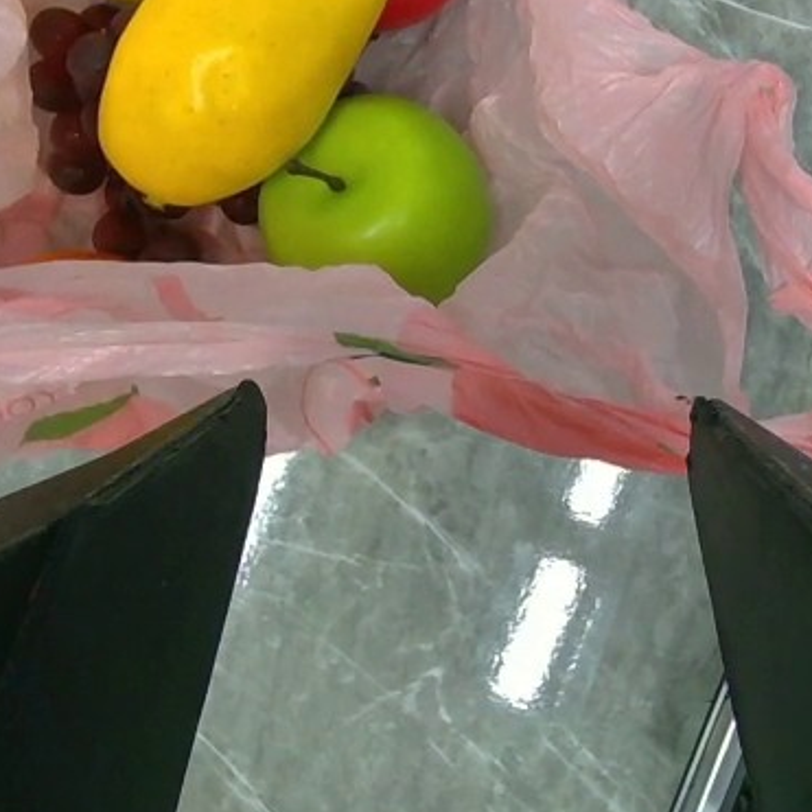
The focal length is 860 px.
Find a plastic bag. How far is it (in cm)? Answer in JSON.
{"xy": [616, 134], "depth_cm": 23.4}
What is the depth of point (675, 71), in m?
0.231
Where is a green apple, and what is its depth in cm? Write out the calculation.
Position in the image: (384, 189)
Opposite edges: (284, 167), (491, 218)
Size in pixels = √((491 - 284)² + (218 - 167)²) = 213 px
Real size ≈ 7.0 cm
Depth = focal length · real size / size in pixels = 860 · 7.0 / 213 = 28.3 cm
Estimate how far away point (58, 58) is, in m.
0.308
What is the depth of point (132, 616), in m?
0.100
